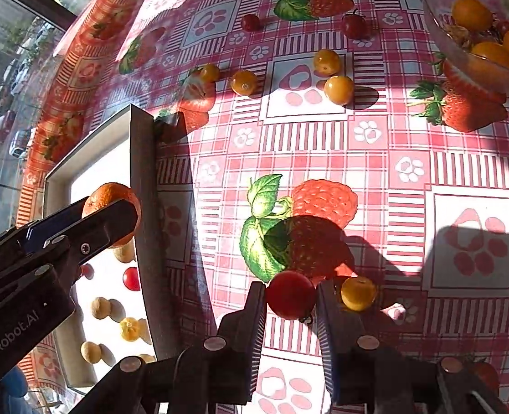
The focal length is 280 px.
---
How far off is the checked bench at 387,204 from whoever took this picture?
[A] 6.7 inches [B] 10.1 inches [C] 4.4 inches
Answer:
[A] 6.7 inches
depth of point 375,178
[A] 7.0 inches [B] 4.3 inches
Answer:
[A] 7.0 inches
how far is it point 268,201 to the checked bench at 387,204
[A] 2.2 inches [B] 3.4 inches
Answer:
[B] 3.4 inches
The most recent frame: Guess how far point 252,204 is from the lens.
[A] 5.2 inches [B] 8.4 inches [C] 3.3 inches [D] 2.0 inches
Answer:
[B] 8.4 inches
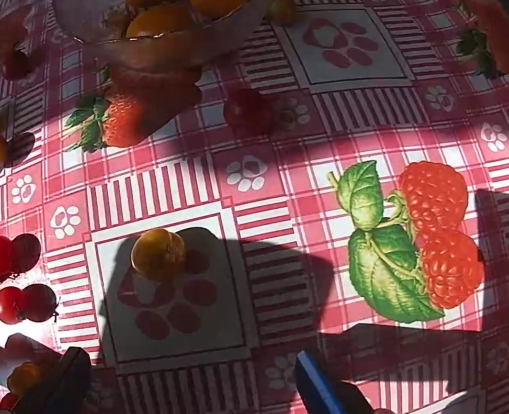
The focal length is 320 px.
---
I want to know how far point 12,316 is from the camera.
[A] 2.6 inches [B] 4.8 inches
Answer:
[B] 4.8 inches
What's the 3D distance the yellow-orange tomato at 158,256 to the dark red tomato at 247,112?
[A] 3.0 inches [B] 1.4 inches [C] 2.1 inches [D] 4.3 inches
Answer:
[A] 3.0 inches
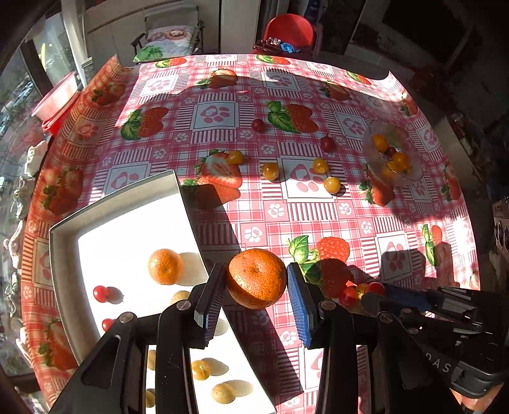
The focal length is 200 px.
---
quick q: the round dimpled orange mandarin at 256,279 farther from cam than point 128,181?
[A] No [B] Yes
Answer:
[A] No
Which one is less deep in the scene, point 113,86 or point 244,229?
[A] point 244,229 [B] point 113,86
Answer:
[A] point 244,229
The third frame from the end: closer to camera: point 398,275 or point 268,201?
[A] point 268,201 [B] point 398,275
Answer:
[B] point 398,275
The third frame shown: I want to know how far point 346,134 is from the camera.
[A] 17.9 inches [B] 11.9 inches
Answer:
[B] 11.9 inches
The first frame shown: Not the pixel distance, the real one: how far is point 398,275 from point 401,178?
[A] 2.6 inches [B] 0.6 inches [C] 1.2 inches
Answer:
[A] 2.6 inches
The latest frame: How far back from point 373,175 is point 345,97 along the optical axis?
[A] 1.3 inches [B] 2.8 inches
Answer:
[B] 2.8 inches
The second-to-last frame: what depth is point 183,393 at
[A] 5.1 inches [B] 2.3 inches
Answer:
[A] 5.1 inches
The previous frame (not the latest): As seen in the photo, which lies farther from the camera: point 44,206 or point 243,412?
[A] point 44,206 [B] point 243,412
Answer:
[A] point 44,206
